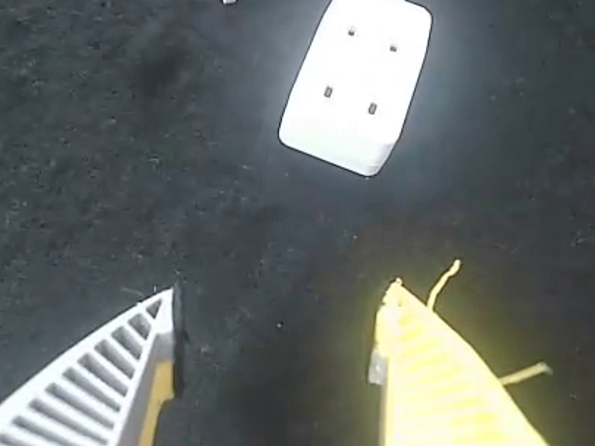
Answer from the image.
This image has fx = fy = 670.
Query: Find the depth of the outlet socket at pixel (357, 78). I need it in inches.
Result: about 7 inches
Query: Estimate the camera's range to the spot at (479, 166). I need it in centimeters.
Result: about 20 centimeters
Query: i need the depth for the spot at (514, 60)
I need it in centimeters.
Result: about 21 centimeters
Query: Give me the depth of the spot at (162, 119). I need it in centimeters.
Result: about 18 centimeters
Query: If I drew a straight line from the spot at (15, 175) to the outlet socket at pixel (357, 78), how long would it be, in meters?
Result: about 0.09 meters
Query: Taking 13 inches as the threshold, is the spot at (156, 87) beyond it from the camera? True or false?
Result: false
